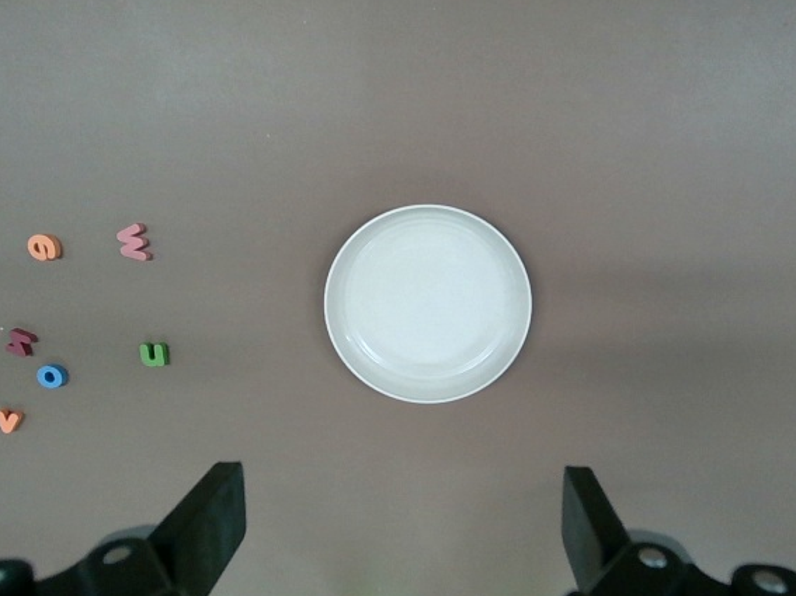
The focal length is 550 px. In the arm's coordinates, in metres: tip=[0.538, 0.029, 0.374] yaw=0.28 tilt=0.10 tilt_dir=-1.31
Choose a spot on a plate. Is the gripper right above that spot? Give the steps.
Plate: at (427, 286)
Where the gripper would land: (429, 261)
Gap right in the image ≈ -0.003 m
Gap up in the image ≈ -0.026 m
Image right, in the arm's axes = (cos(yaw), sin(yaw)) = (cos(0.28), sin(0.28)) = (0.961, 0.276)
Image up, in the arm's axes = (-sin(yaw), cos(yaw)) = (-0.276, 0.961)
Move = gap right × image right + gap up × image up = -0.003 × (0.961, 0.276) + (-0.026) × (-0.276, 0.961) = (0.004, -0.026) m
Target = tip + move = (0.538, 0.029) + (0.004, -0.026) = (0.542, 0.003) m
Distance to move = √(0.004² + (-0.026)²) = 0.026 m
Lined up (within 0.02 m)? 0.026 ≥ 0.02, so no
